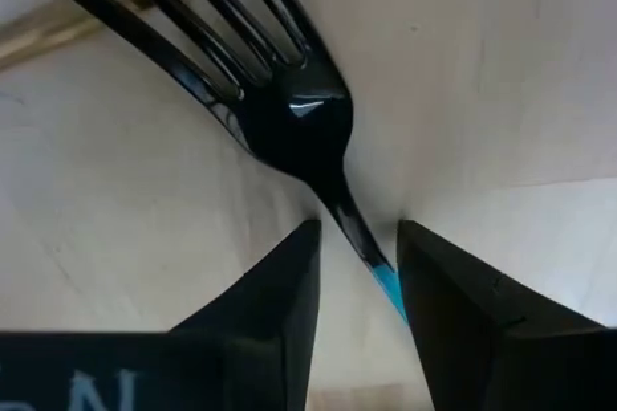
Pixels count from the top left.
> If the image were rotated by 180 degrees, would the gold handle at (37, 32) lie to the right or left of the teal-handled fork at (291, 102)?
right
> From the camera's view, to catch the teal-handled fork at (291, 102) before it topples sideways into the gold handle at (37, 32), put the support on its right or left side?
left
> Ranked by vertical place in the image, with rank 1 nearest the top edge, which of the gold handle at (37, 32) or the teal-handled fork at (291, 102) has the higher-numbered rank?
the teal-handled fork
